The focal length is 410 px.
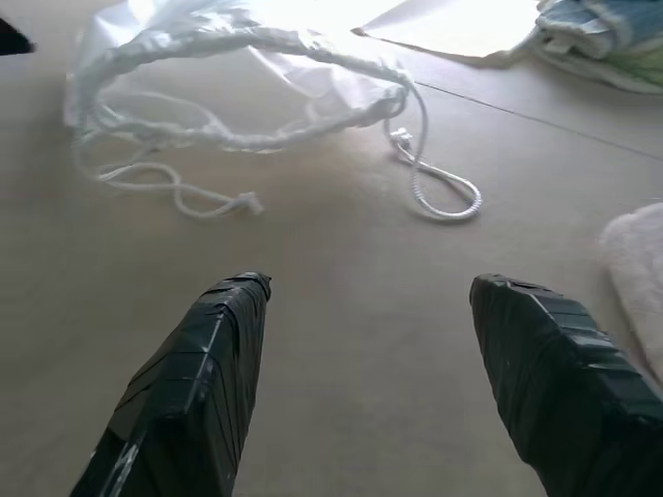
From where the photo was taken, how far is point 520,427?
0.074 metres

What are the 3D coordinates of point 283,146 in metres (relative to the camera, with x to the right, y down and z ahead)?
(-0.021, -0.051, 0.203)

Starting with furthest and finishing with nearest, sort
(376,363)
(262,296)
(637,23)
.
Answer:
(637,23) > (376,363) > (262,296)

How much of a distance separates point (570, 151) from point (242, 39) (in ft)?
0.687

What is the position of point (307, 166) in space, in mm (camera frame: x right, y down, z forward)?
(-10, -44, 218)

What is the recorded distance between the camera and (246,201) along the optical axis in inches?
7.54

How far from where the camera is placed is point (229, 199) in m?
0.192

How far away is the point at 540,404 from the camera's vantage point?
6.7 cm

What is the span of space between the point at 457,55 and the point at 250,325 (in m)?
0.343

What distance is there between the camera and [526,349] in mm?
72

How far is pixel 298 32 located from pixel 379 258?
0.105 m

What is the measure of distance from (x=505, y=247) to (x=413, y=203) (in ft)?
0.159

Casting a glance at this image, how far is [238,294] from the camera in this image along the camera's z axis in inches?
3.25

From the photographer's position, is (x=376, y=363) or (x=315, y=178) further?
(x=315, y=178)

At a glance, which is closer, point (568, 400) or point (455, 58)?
point (568, 400)

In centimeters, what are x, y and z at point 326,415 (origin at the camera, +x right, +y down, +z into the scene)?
(0.0, 4.9, 11.9)

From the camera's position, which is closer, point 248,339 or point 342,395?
point 248,339

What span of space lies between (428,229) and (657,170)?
0.541ft

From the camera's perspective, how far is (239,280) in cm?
9.2

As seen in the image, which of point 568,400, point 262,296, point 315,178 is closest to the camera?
point 568,400

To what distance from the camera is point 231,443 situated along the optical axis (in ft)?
0.228

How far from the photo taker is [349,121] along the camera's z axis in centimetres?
20.7
